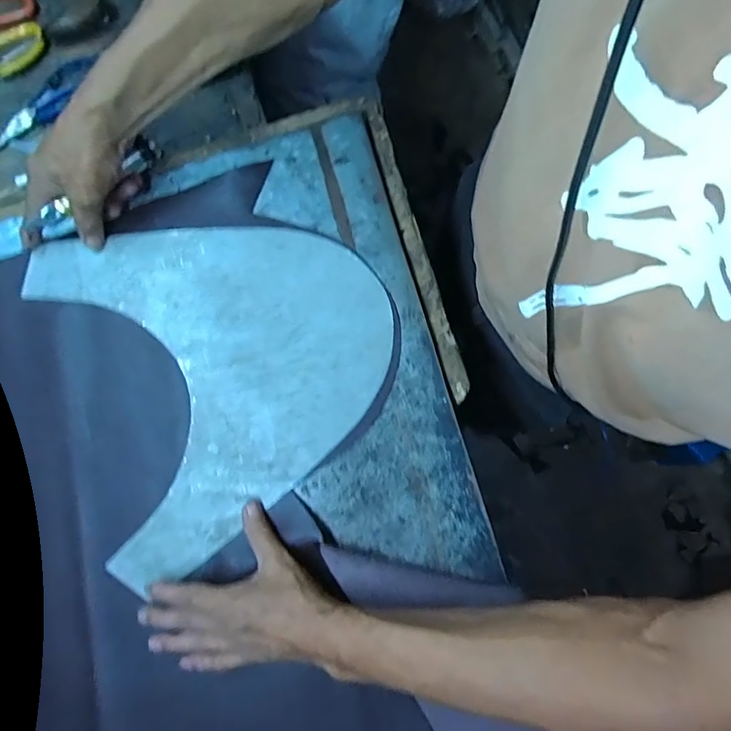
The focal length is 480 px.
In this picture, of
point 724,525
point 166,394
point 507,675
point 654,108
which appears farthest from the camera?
point 724,525

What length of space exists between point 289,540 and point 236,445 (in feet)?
0.319

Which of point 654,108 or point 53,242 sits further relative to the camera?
point 53,242

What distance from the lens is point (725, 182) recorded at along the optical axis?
0.642ft

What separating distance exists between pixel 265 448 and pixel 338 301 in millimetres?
152

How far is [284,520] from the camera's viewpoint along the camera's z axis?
1.404 ft

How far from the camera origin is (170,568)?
0.424 m

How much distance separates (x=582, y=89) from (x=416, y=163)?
137.9 cm

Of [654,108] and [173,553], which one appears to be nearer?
[654,108]

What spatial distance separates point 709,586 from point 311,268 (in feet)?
4.641

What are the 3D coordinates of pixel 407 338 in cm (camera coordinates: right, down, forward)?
(3.9, -2.6, 44.8)

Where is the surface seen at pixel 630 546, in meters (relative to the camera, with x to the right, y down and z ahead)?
(0.735, 0.503, 1.328)

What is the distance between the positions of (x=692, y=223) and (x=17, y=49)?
0.662m

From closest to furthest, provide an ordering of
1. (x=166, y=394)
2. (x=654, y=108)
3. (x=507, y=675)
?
(x=654, y=108)
(x=507, y=675)
(x=166, y=394)

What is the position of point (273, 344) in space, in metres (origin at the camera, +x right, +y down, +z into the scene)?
(-0.086, -0.019, 0.448)

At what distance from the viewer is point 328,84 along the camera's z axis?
1.136m

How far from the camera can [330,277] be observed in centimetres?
45.2

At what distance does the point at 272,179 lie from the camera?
0.465m

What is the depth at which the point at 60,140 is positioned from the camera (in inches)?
14.68

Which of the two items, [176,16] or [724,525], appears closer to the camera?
[176,16]

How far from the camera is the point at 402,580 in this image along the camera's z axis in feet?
1.332

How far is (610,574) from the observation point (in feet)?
4.261

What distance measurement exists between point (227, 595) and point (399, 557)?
5.83 inches
